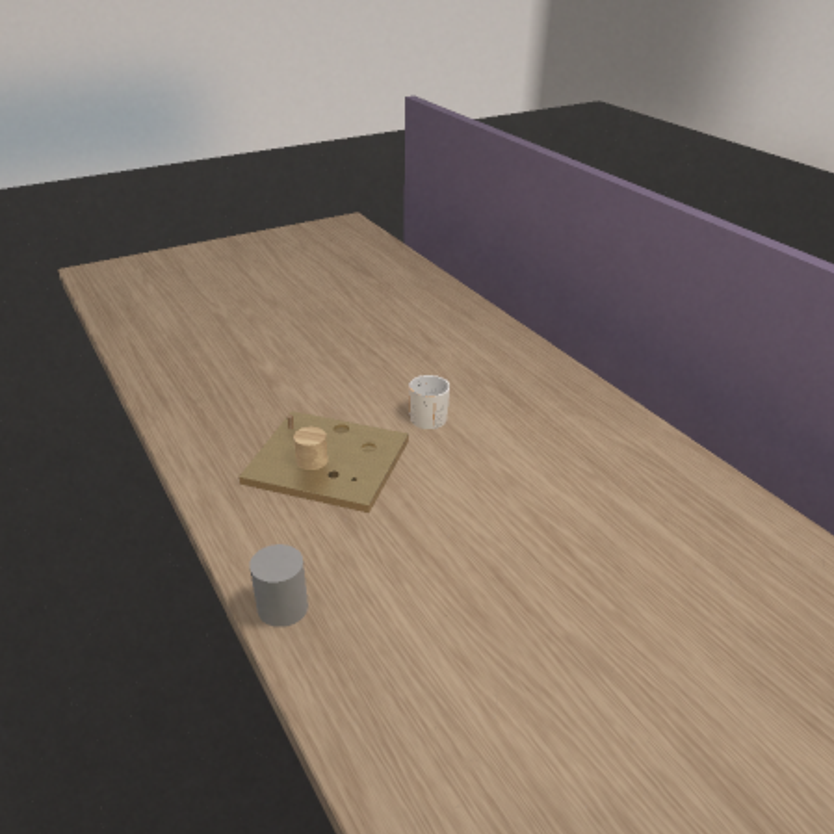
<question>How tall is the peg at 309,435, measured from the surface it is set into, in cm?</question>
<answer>3.4</answer>
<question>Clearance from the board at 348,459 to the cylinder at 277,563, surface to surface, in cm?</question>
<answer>12.5</answer>
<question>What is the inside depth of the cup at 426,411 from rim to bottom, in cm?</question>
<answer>4.2</answer>
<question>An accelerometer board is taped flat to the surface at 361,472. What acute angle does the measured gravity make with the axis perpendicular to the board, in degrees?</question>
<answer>1</answer>
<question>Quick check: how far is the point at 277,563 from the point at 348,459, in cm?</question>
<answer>22.1</answer>
